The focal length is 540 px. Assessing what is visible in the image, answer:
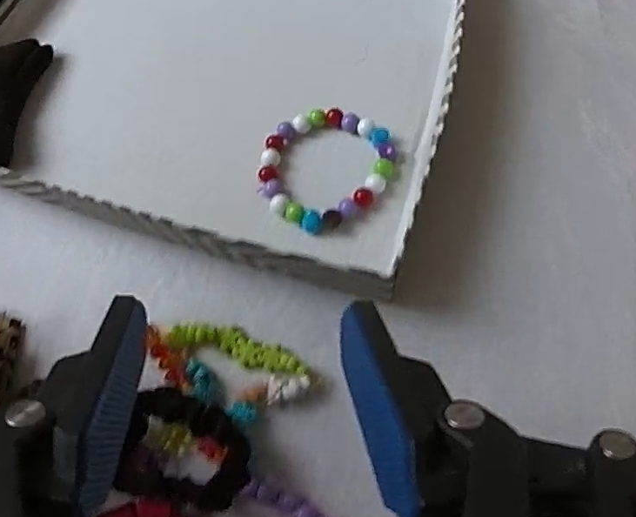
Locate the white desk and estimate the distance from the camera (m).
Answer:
(611, 104), 0.260 m

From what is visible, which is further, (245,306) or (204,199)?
(204,199)

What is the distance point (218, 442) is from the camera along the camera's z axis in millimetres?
199

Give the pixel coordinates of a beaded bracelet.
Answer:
(330, 171)

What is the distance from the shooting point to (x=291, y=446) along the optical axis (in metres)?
0.22

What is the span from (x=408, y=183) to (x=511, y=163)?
0.06 metres

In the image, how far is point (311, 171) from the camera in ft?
0.87

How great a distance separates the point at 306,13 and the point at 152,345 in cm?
22.0

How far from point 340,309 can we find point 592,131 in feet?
0.54

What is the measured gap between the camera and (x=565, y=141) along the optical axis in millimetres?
256

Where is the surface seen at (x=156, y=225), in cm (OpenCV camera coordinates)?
(-7.4, -1.4, 23.6)

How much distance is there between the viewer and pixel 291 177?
0.870 ft

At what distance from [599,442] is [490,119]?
220mm

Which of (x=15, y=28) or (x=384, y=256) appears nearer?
(x=384, y=256)

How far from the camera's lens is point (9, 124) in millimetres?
284

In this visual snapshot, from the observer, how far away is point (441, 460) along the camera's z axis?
80 mm

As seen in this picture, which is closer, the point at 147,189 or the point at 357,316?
the point at 357,316

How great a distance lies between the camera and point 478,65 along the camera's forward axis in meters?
0.28

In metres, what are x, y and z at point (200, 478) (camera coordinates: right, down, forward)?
(-0.048, 0.097, 0.216)
